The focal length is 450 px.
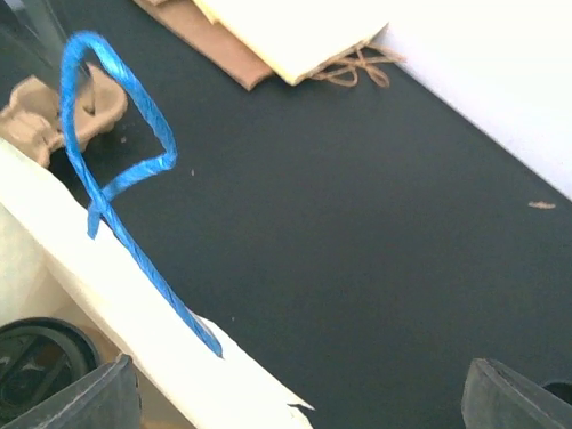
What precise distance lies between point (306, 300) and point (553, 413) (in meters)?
0.406

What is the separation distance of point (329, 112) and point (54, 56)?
0.476m

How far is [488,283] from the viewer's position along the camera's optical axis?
0.512m

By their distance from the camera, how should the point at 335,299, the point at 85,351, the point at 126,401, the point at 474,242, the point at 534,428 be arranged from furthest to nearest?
1. the point at 474,242
2. the point at 335,299
3. the point at 85,351
4. the point at 126,401
5. the point at 534,428

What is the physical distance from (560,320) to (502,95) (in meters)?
0.309

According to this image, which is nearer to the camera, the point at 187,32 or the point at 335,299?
the point at 335,299

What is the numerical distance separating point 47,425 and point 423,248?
498 mm

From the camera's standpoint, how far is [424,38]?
0.661 meters

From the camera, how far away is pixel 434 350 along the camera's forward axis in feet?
1.507

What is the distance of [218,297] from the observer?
0.455 metres

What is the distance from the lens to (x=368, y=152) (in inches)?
23.24

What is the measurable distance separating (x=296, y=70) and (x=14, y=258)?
43.4 cm

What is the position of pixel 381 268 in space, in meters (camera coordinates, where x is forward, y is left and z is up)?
(0.501, -0.108, -0.061)

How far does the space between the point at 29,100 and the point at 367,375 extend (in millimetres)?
467

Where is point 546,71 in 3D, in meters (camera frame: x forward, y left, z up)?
(0.558, -0.327, 0.180)

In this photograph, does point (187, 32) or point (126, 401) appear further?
point (187, 32)

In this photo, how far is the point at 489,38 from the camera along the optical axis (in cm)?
59.0

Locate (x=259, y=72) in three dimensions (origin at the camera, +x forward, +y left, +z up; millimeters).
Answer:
(622, 36, 196)

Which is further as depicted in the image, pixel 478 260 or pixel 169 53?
pixel 169 53

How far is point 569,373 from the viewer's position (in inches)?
18.43

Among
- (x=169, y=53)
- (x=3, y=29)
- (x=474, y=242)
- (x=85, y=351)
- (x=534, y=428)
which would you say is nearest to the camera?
(x=534, y=428)

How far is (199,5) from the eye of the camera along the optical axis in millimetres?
666

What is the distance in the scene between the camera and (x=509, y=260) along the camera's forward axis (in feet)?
1.749
